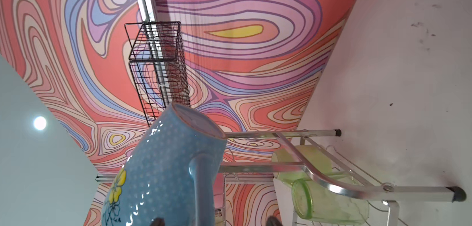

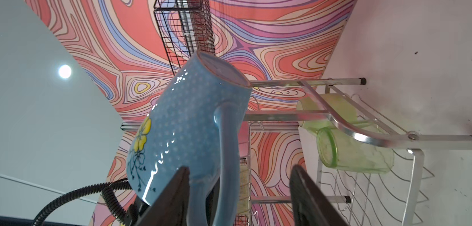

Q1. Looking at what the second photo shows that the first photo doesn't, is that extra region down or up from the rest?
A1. down

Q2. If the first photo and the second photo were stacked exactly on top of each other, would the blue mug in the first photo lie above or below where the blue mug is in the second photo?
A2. below

